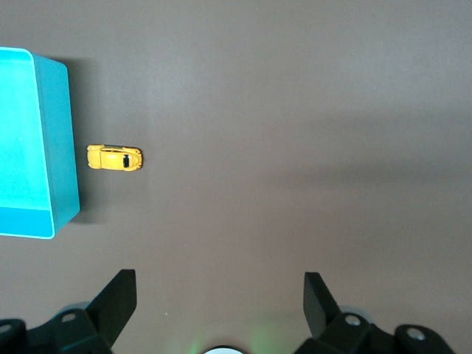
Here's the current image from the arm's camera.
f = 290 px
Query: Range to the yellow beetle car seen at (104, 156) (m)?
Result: 0.540 m
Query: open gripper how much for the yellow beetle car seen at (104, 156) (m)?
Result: 0.045 m
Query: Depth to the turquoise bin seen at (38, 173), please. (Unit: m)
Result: 0.591 m
